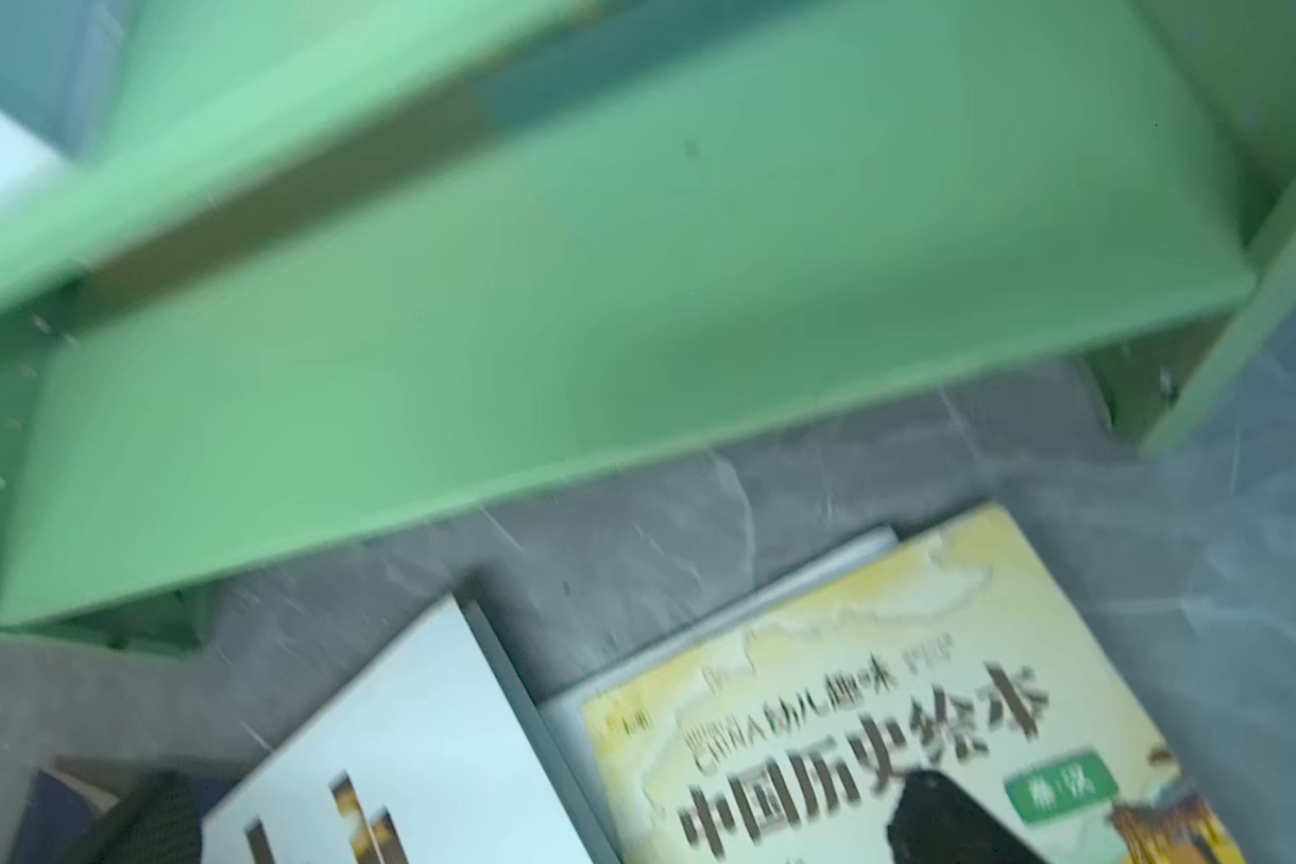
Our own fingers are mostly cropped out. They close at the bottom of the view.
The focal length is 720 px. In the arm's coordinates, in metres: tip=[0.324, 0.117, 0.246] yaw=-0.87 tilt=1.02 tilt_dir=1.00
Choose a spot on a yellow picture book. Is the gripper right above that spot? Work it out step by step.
Yellow picture book: pixel (937, 660)
Where the gripper would land: (802, 814)
Error right in the image ≈ 0.058 m
Error up in the image ≈ 0.050 m
Image right, in the arm's axes = (cos(yaw), sin(yaw)) = (cos(-0.87), sin(-0.87)) = (0.645, -0.764)
Image up, in the arm's axes = (-sin(yaw), cos(yaw)) = (0.764, 0.645)
Move = error right × image right + error up × image up = 0.058 × (0.645, -0.764) + 0.050 × (0.764, 0.645) = (0.076, -0.012) m
New position = tip + move = (0.324, 0.117) + (0.076, -0.012) = (0.400, 0.105) m
Length of the move = √(0.076² + (-0.012)²) = 0.077 m
Lined up (within 0.02 m)? 0.077 ≥ 0.02, so no
